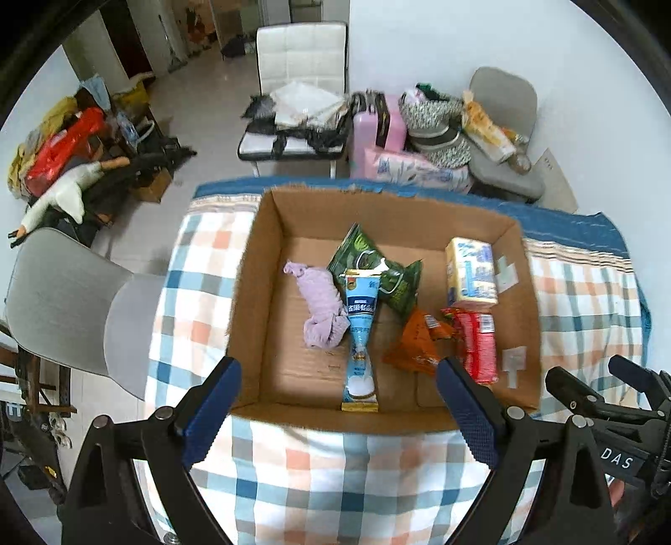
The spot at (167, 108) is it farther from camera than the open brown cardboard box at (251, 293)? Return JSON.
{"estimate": true}
